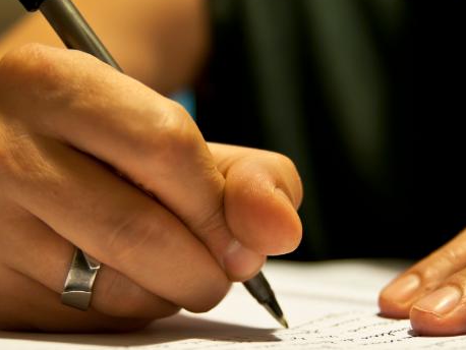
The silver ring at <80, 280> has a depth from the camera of 13.2 in.
